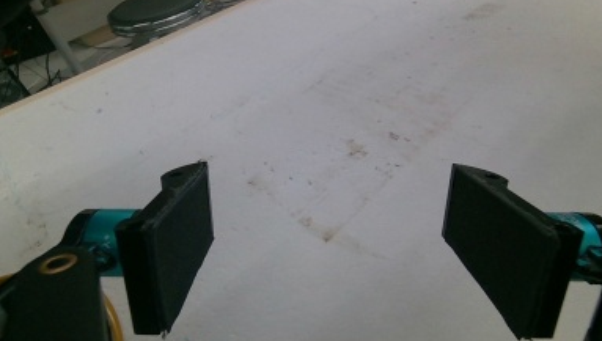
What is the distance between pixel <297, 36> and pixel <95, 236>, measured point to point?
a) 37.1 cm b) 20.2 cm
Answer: a
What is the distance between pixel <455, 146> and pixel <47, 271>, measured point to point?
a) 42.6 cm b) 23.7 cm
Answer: b
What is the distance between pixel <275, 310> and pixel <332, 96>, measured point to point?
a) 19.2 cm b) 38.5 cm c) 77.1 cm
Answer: a
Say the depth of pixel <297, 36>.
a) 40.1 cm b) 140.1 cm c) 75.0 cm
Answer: a
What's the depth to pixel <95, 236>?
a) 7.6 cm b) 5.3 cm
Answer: a
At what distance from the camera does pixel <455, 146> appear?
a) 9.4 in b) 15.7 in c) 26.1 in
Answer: a
